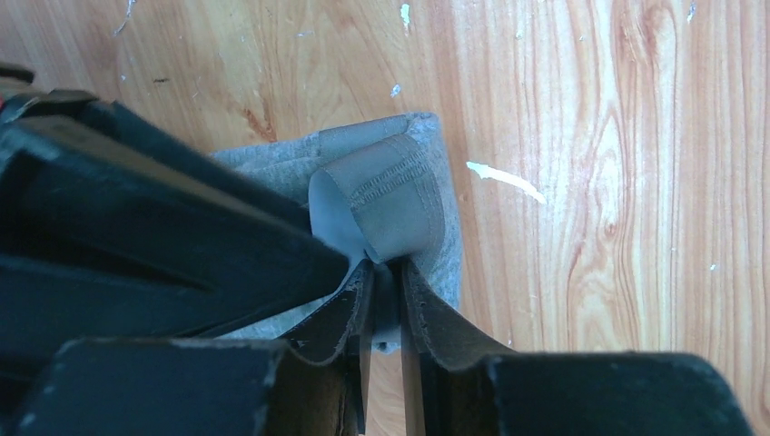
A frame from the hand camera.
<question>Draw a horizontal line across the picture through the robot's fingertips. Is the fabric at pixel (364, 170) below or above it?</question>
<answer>Above</answer>
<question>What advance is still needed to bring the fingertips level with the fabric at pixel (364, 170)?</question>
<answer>~1.3 centimetres</answer>
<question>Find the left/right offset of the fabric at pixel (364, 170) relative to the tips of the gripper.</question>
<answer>Left by 0.8 centimetres</answer>
